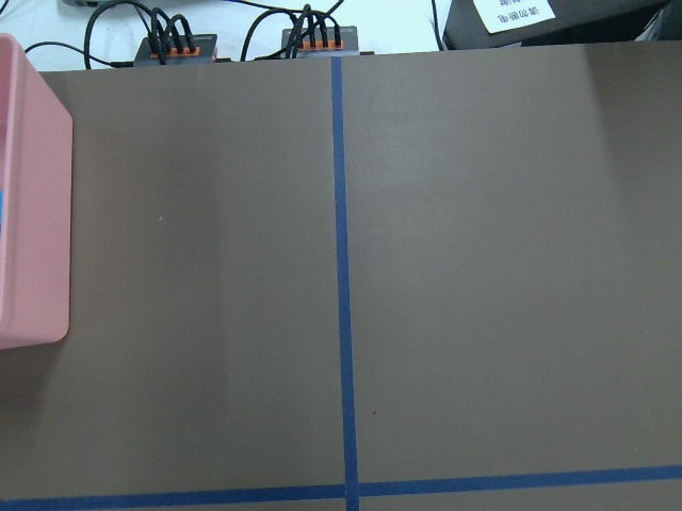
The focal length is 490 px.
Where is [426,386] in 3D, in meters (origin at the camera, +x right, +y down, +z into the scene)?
(0.070, 0.110, 0.406)

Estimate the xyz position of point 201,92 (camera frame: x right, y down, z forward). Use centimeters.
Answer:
(-13.9, -16.1, 48.8)

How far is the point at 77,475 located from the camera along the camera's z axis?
0.39m

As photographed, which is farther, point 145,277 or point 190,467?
point 145,277

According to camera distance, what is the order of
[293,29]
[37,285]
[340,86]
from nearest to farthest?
[37,285] → [340,86] → [293,29]

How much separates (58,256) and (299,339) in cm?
21.5

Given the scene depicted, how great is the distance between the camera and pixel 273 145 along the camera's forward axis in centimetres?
47.1

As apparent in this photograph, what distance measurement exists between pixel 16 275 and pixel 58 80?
0.804 ft

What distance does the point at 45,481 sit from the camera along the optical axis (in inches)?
15.26

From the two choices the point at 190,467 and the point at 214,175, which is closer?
the point at 190,467

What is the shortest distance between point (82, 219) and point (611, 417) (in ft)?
1.59

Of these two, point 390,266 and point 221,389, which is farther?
point 390,266

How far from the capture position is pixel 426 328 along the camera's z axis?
420mm

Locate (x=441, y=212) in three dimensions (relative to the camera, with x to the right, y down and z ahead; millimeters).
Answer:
(91, -38, 449)

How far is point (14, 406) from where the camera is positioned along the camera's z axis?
40.4 cm

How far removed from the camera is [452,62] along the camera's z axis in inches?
19.48

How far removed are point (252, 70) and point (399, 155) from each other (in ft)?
0.57

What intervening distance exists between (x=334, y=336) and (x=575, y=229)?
23.8 cm

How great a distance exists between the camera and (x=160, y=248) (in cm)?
44.2

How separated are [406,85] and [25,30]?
0.52 m

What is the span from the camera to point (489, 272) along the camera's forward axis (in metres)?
0.43

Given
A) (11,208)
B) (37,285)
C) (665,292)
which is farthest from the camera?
(665,292)

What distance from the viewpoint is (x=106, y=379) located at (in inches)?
16.14
